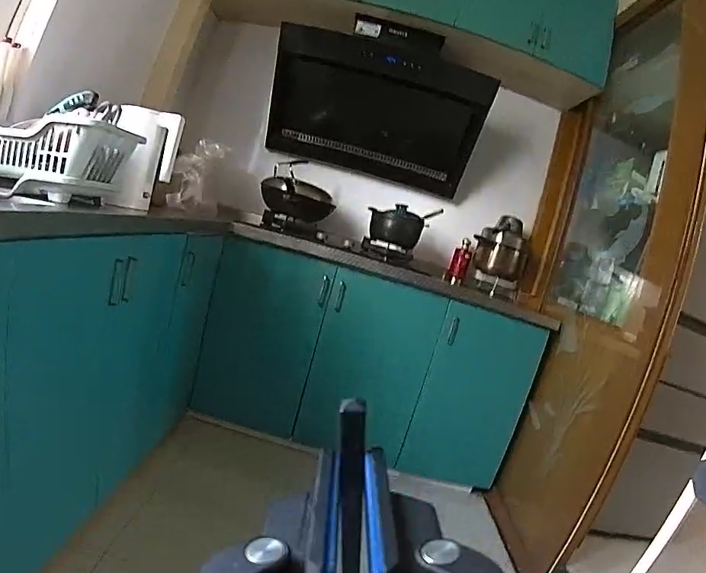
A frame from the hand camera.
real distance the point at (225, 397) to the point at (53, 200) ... 1.11m
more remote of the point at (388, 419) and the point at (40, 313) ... the point at (388, 419)
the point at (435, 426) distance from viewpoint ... 1.71m
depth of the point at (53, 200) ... 0.77m
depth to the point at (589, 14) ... 1.59m
